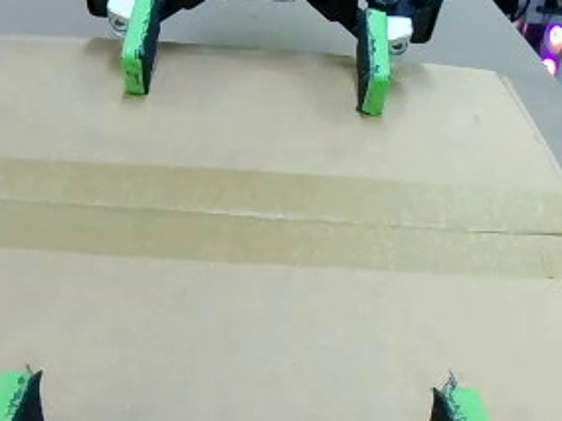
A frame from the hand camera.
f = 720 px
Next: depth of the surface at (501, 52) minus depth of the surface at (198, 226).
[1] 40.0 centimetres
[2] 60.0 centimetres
1
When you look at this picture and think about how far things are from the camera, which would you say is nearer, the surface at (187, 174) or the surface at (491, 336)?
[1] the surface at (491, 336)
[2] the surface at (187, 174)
1
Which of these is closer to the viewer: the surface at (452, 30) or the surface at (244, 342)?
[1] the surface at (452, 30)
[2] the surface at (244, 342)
2
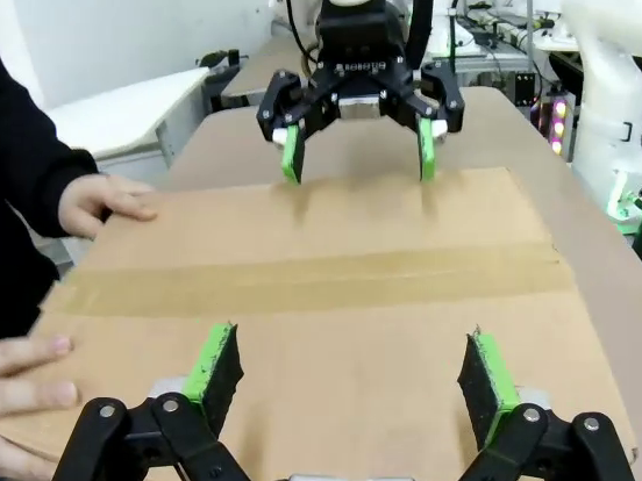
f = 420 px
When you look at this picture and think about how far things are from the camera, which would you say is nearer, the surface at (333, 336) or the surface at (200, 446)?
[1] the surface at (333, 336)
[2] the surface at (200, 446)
2
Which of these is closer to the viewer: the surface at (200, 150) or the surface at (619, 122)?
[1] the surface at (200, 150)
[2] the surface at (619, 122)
2
